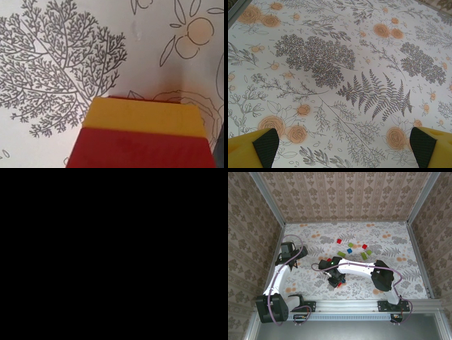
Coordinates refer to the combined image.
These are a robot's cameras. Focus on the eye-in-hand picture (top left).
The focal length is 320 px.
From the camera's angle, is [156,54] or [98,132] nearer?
[98,132]

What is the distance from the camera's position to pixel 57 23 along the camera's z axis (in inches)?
5.11

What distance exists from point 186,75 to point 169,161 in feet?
0.217

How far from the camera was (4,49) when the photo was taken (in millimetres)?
136

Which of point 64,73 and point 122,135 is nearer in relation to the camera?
point 122,135

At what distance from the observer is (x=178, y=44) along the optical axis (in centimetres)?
12.7

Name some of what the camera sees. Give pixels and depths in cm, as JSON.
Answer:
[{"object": "yellow brick", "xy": [144, 118], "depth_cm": 9.0}]

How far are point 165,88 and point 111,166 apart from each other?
0.071 metres

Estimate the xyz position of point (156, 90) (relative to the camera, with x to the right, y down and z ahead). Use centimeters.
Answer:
(1.9, 0.3, 13.5)

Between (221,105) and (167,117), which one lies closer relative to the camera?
(167,117)

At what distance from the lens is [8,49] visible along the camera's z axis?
136 millimetres

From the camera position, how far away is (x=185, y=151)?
0.244ft

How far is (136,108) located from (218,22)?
5.2 cm

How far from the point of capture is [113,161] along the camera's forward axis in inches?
2.78

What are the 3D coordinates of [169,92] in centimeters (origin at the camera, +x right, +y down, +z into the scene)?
(2.4, 0.4, 13.4)

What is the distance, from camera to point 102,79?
0.445 ft

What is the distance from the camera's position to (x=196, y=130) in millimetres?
84
